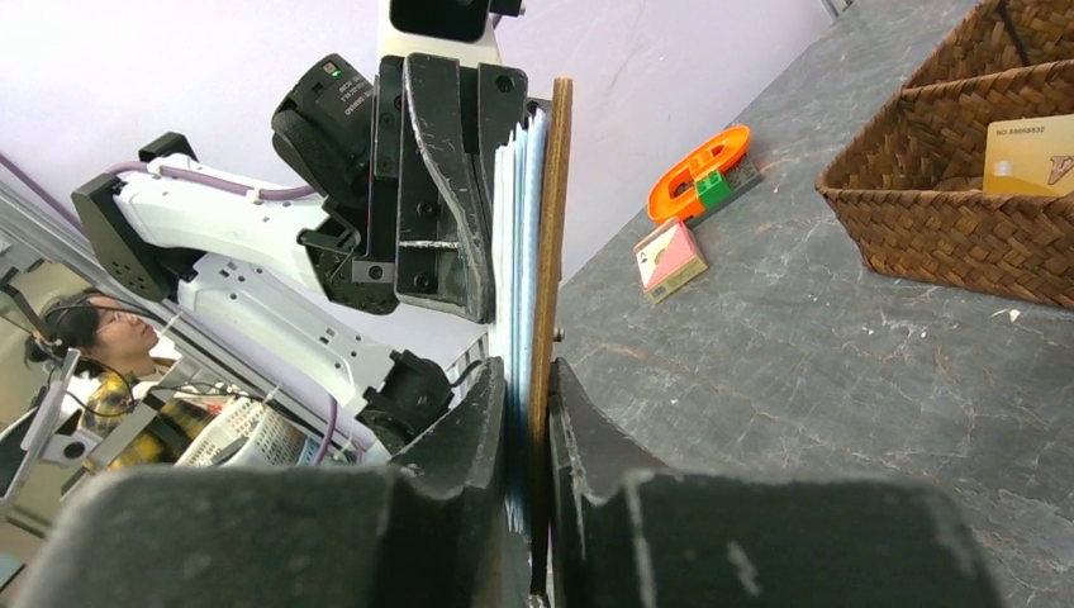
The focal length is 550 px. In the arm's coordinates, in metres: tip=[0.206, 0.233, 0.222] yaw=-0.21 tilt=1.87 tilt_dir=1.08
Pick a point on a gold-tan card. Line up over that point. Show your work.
Gold-tan card: at (1031, 142)
Where the gripper would land: below the picture
Error right in the picture ≈ 0.231 m
Error up in the picture ≈ 0.194 m
Picture right, in the arm's axes = (cos(yaw), sin(yaw)) = (cos(-0.21), sin(-0.21)) = (0.978, -0.208)
Picture up, in the arm's axes = (-sin(yaw), cos(yaw)) = (0.208, 0.978)
Move = error right × picture right + error up × picture up = 0.231 × (0.978, -0.208) + 0.194 × (0.208, 0.978) = (0.266, 0.142) m
Goal = tip + move = (0.206, 0.233) + (0.266, 0.142) = (0.472, 0.375) m
Distance to move = √(0.266² + 0.142²) = 0.302 m
Lined up before moving (within 0.02 m)? 0.302 ≥ 0.02, so no
